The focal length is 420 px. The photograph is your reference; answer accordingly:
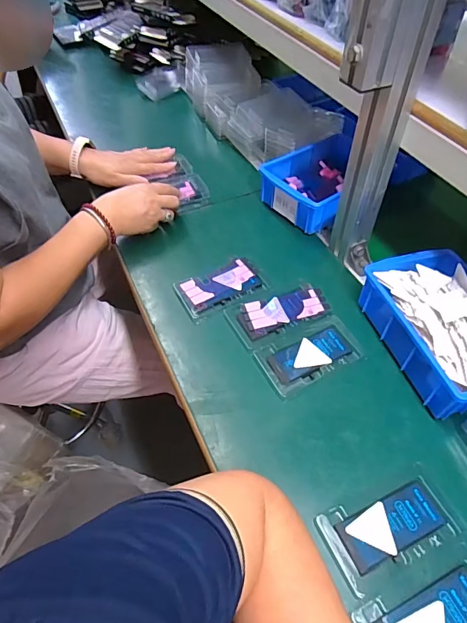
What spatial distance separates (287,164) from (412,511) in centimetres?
54.6

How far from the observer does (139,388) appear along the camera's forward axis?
792mm

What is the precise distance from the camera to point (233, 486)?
329mm

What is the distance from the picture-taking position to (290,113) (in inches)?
29.27

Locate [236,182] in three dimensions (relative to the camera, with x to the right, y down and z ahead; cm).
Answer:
(0.6, -23.6, 76.1)

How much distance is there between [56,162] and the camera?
0.695 meters

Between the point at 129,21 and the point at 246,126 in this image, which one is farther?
the point at 129,21

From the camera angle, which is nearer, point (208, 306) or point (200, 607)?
point (200, 607)

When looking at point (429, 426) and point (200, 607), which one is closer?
point (200, 607)

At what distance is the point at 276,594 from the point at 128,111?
1.466m

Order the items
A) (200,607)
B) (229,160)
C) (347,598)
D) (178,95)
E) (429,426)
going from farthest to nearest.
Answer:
1. (178,95)
2. (229,160)
3. (429,426)
4. (347,598)
5. (200,607)

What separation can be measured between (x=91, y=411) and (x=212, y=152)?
0.740 metres

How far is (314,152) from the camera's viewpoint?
27.83 inches

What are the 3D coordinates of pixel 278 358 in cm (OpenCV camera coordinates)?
(5.6, 5.8, 51.3)

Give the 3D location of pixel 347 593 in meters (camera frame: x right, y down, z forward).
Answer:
(0.100, 0.247, 0.364)

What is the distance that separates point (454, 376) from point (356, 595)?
24.0 cm

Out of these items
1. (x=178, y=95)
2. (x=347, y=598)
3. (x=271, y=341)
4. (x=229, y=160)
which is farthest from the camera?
(x=178, y=95)

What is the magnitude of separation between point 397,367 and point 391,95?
0.307 metres

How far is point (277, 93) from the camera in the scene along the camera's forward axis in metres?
0.809

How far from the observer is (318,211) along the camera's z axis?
0.625 meters

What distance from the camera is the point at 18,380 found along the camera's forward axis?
692 mm

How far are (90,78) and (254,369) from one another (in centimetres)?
122.7

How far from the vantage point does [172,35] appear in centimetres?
101.2
